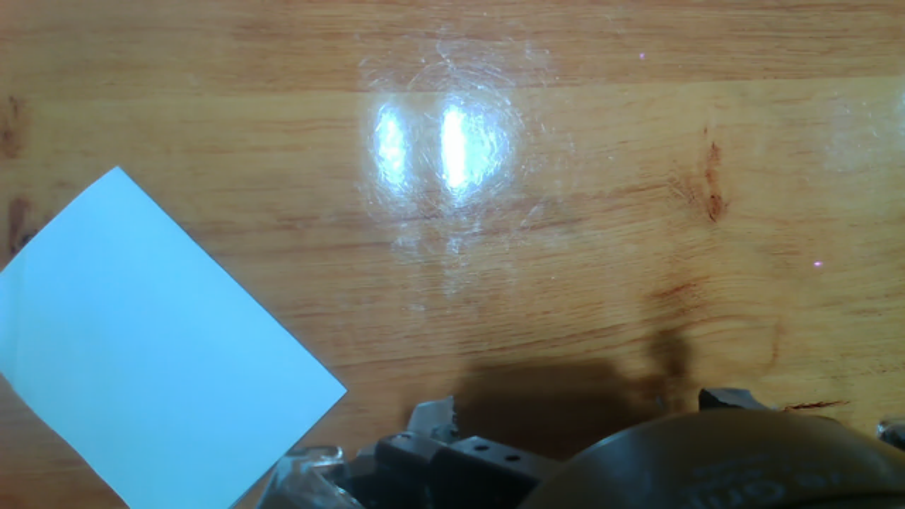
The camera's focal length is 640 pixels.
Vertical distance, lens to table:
0.427 m
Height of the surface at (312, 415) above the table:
0.000 m
